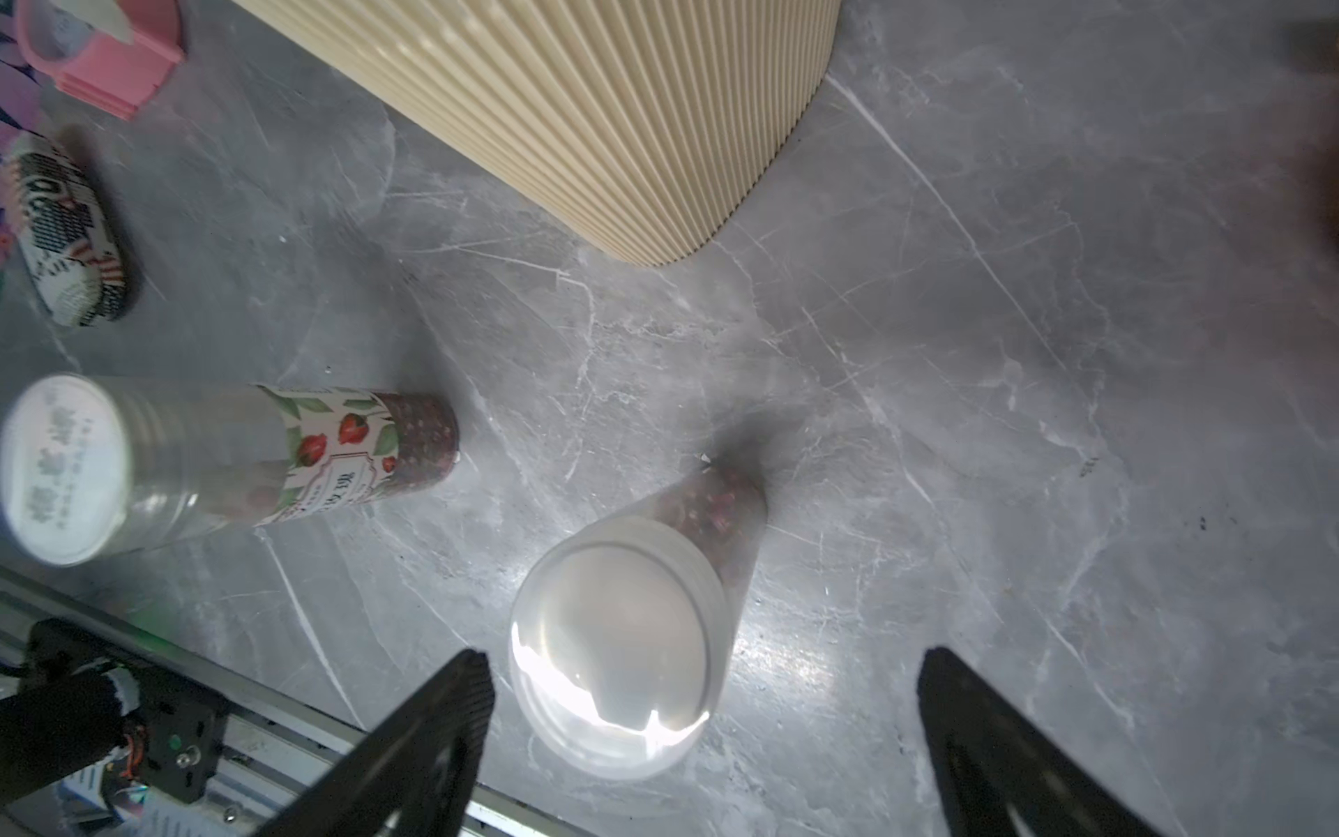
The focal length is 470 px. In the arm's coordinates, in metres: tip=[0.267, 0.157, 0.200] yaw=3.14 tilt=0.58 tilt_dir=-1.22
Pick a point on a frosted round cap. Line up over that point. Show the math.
Frosted round cap: pixel (621, 614)
Going straight down, the gripper lands at: (714, 629)
Error right in the picture: about -0.023 m
Error up in the picture: about 0.004 m
Picture right, in the arm's axes = (cos(yaw), sin(yaw)) = (cos(3.14), sin(3.14)) = (-1.000, 0.002)
Picture up, in the arm's axes = (-sin(yaw), cos(yaw)) = (-0.002, -1.000)
Move = error right * picture right + error up * picture up = -0.023 * (-1.000, 0.002) + 0.004 * (-0.002, -1.000) = (0.023, -0.004) m
Goal = tip + move = (0.267, 0.157) + (0.023, -0.004) = (0.290, 0.153) m
Distance to move = sqrt(0.023^2 + (-0.004)^2) = 0.023 m
Lined up before the move (within 0.02 m)? 0.023 >= 0.02, so no
